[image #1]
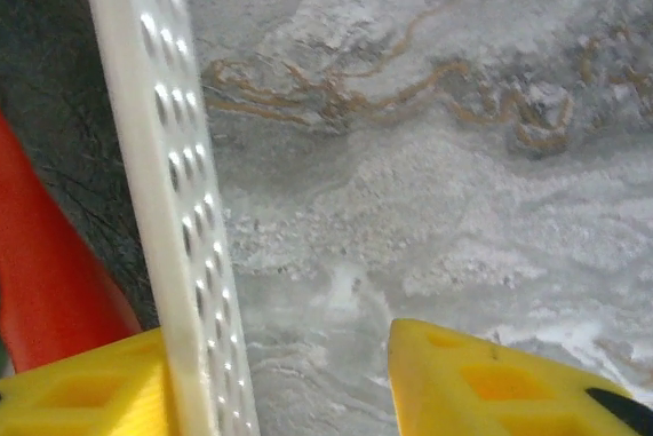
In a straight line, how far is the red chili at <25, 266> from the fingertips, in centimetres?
I estimate 8.9 cm.

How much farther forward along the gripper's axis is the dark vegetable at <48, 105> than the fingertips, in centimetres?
The dark vegetable at <48, 105> is 4.8 cm ahead.

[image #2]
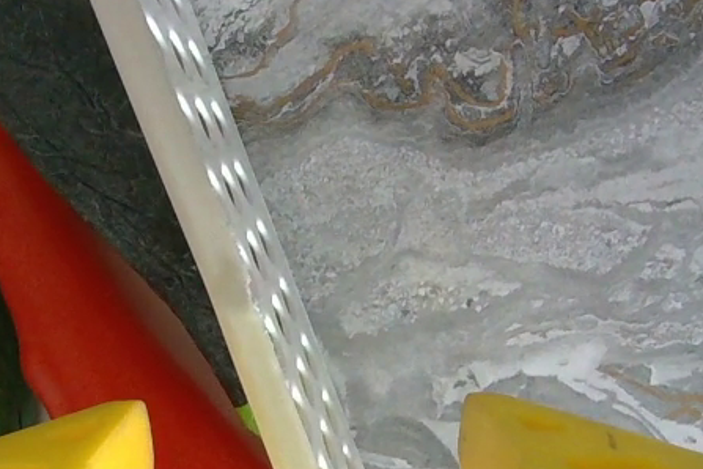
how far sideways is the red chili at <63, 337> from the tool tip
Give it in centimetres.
About 5.8 cm left, I think.

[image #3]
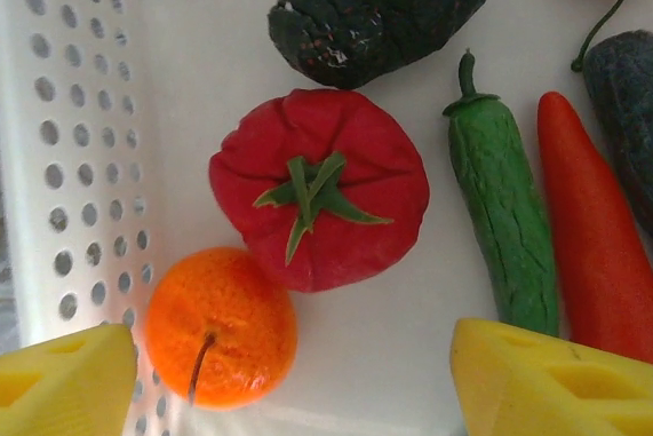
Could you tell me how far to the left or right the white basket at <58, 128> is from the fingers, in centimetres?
Estimate: 8.0 cm left.

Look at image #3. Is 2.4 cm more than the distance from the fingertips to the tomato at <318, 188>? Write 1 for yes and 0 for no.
0

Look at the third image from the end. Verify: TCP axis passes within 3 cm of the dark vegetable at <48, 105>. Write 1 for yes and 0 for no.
0

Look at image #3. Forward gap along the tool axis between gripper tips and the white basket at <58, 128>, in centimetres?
Looks like 7.6 cm.

